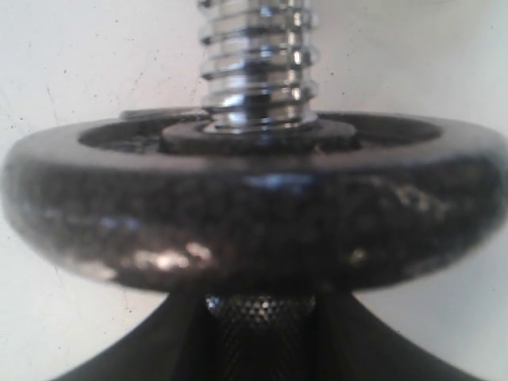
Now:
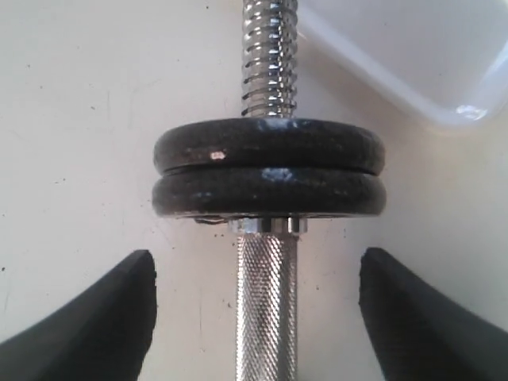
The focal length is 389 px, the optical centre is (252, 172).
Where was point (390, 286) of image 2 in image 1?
on the gripper
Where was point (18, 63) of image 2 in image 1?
out of view
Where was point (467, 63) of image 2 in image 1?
out of view
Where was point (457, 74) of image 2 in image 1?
out of view
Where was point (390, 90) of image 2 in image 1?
out of view
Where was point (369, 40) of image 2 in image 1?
out of view
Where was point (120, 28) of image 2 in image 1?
out of view
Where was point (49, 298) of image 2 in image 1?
out of view
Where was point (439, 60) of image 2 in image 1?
out of view
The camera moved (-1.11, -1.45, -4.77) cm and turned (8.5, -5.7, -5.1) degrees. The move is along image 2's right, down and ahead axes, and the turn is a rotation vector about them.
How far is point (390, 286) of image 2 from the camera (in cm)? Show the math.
Same point in image 1: it moves with the camera, so can't triangulate
Depth by eye ≈ 9.5 cm
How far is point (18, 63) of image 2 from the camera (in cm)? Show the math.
Same point in image 1: out of view, so can't triangulate
Depth by eye ≈ 22.1 cm
